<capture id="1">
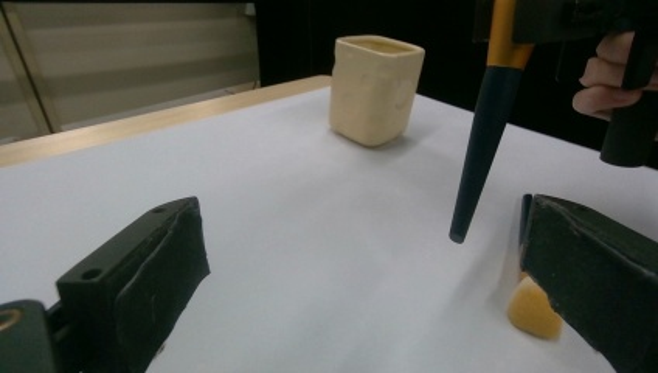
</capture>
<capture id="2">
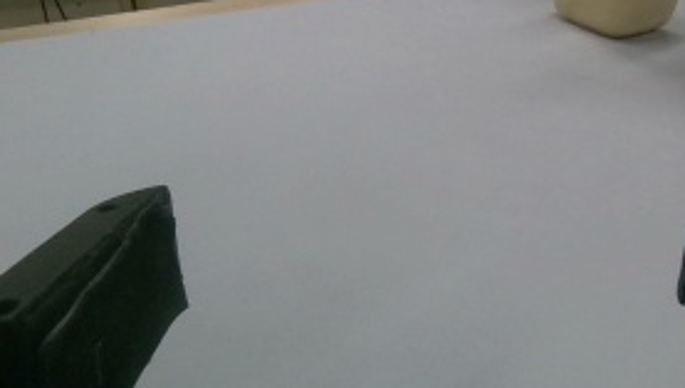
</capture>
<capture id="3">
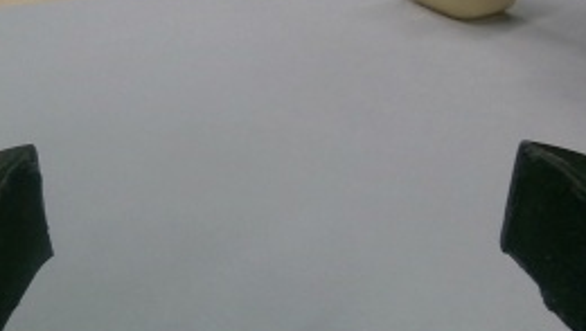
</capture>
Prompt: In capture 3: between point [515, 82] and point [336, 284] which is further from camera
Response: point [515, 82]

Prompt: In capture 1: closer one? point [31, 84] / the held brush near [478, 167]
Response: the held brush near [478, 167]

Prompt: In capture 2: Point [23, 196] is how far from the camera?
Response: 0.242 metres

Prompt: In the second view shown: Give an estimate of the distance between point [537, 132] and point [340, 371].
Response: 0.190 metres

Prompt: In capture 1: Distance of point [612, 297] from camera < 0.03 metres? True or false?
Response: false

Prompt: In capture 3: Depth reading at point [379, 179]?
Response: 0.254 metres

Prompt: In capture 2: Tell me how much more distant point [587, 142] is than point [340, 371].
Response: 0.117 metres

